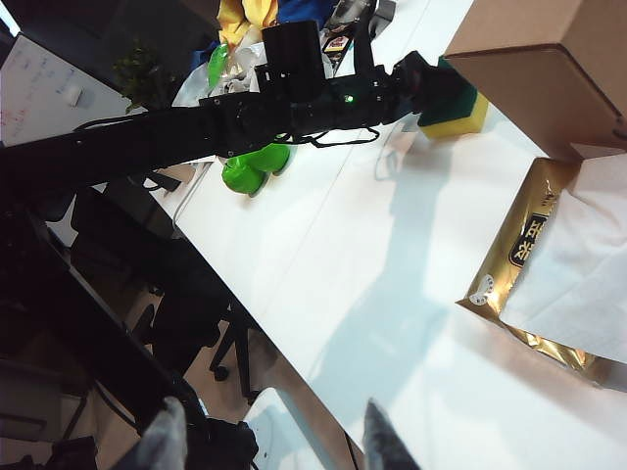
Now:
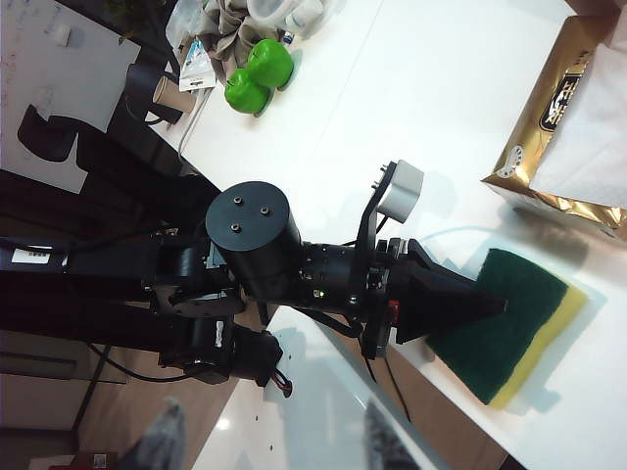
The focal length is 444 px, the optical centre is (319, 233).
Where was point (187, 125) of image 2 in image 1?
[185, 194]
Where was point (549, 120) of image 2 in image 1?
[517, 256]
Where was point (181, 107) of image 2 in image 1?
[180, 177]
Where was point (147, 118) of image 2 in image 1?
[146, 185]
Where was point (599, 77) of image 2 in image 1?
[563, 221]
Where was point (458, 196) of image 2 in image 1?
[437, 306]
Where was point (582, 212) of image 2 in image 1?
[548, 351]
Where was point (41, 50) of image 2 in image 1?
[51, 108]
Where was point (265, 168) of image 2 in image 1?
[253, 253]
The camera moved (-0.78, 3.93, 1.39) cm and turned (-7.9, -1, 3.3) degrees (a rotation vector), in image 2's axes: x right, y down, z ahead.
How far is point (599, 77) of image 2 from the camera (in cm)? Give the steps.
Same point in image 1: (563, 221)
Lens distortion: small
Corrected for the turn = (563, 221) rotated by (7.9, 1, -3.3) degrees = (574, 144)
Parallax in y = 144 − 77 = 67 px
Pixels from centre = 144 − 233 = -89 px
Depth = (focal length × move down − pixels from centre × move ahead) ÷ parallax = (444 × 3.93 − (-89) × 1.39) ÷ 67 = (1744.92 − (-123.71)) ÷ 67 = 1868.63 ÷ 67 = 27.9 cm
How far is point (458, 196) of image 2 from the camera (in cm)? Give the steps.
Same point in image 1: (437, 306)
Lens distortion: small
Corrected for the turn = (437, 306) rotated by (7.9, 1, -3.3) degrees = (446, 237)
Parallax in y = 237 − 196 = 41 px
Pixels from centre = 237 − 233 = 4 px
Depth = (focal length × move down − pixels from centre × move ahead) ÷ parallax = (444 × 3.93 − 4 × 1.39) ÷ 41 = (1744.92 − 5.56) ÷ 41 = 1739.36 ÷ 41 = 42.4 cm
